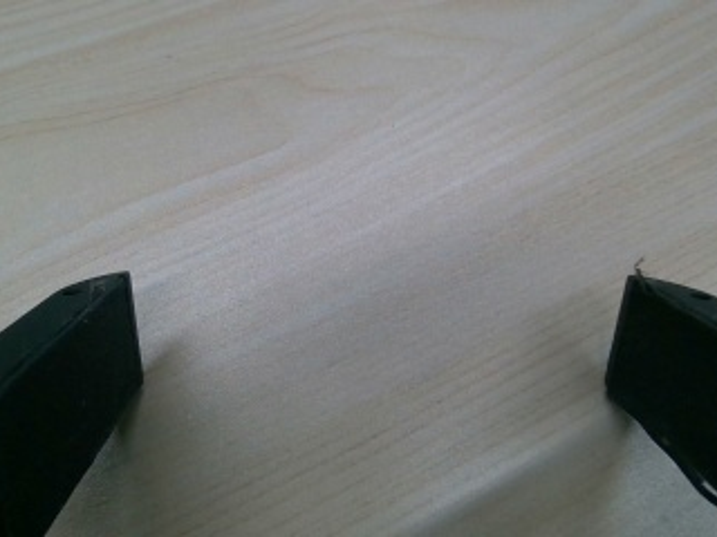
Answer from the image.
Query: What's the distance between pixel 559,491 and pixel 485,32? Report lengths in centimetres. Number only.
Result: 12
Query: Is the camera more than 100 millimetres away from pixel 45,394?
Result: No.
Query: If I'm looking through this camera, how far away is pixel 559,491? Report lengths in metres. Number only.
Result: 0.09
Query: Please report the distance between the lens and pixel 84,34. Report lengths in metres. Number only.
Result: 0.14
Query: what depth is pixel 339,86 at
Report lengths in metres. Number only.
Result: 0.14
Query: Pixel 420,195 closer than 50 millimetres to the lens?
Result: No.
